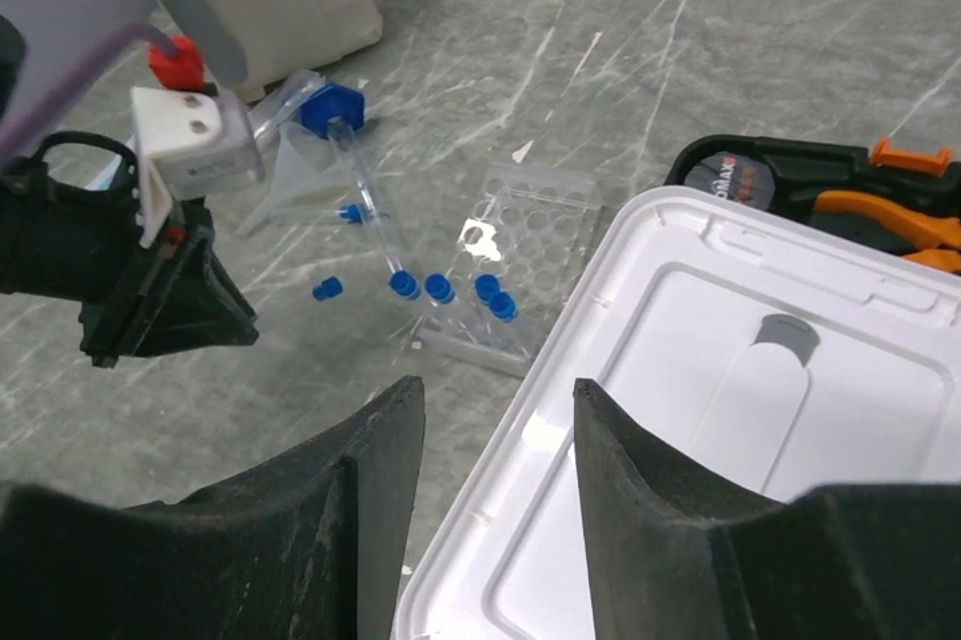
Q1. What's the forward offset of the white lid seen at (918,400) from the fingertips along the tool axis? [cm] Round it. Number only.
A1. 7

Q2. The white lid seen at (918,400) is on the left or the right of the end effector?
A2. right

